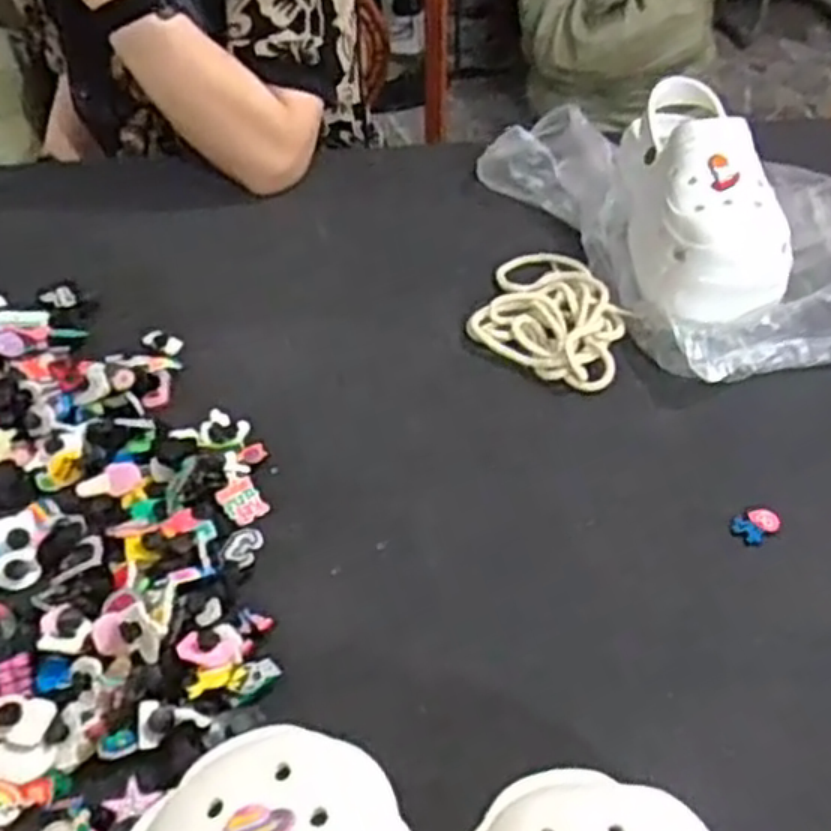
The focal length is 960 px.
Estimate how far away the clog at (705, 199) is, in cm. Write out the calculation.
Edges: (673, 76), (726, 323)
Real size ≈ 19.6 cm
Apparent size = sqrt((726 - 673)^2 + (323 - 76)^2) = 253 px
Distance from the camera = focal length * real size / apparent size = 960 * 19.6 / 253 = 74.4 cm
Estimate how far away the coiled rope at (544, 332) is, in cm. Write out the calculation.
Edges: (475, 310), (612, 384)
Real size ≈ 11.5 cm
Apparent size = sqrt((612 - 475)^2 + (384 - 310)^2) = 156 px
Distance from the camera = focal length * real size / apparent size = 960 * 11.5 / 156 = 70.8 cm
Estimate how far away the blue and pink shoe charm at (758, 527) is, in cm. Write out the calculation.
Edges: (729, 527), (781, 527)
Real size ≈ 3.1 cm
Apparent size = 781 - 729 = 52 px
Distance from the camera = focal length * real size / apparent size = 960 * 3.1 / 52 = 57.2 cm
